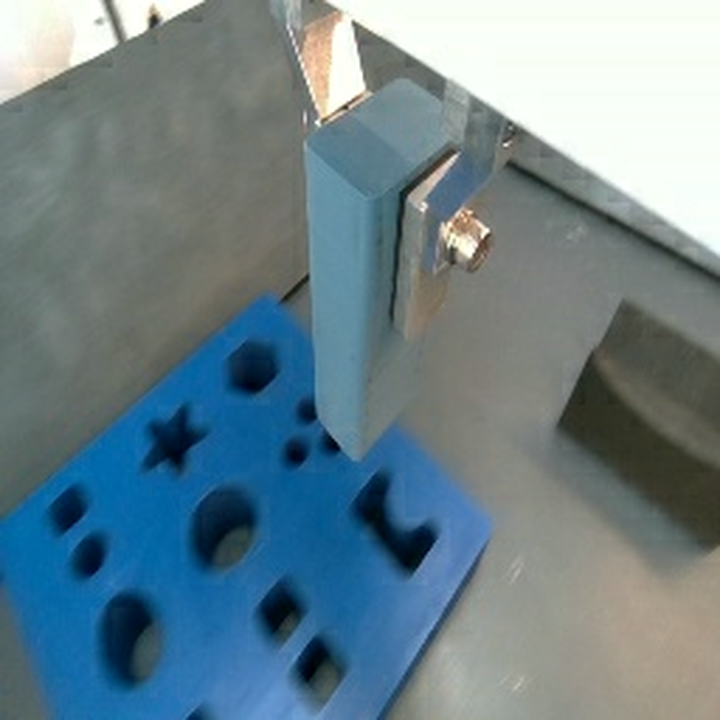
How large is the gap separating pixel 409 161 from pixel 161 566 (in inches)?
9.42

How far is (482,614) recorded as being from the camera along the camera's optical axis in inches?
11.64

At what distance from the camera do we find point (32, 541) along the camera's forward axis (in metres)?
0.28

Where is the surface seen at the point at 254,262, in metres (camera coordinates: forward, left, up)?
(0.418, 0.092, 0.071)

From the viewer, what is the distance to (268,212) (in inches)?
16.77

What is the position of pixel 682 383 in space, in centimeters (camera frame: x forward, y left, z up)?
(36.1, -27.3, -1.3)

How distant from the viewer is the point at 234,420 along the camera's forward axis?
0.32 meters

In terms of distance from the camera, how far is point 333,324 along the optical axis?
15.0 cm

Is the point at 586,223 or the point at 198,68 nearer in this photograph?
the point at 198,68

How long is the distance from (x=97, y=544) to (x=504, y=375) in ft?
1.08

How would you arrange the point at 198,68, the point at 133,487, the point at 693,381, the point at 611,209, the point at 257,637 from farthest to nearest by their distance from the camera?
the point at 611,209 > the point at 198,68 > the point at 693,381 > the point at 133,487 > the point at 257,637

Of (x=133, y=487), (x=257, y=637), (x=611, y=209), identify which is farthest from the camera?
(x=611, y=209)

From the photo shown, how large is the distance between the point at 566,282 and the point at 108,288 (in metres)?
0.42

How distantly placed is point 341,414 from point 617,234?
0.44m

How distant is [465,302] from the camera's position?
1.429 feet

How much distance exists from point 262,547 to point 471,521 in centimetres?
13.0

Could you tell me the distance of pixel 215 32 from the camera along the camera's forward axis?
401 millimetres

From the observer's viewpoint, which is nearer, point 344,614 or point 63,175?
point 344,614

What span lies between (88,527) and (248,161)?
0.886 feet

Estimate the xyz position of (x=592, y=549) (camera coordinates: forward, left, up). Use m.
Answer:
(0.315, -0.173, -0.101)

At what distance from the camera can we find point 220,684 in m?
0.23

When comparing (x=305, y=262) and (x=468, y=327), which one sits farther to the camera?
(x=305, y=262)

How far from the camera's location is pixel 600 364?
30.8cm
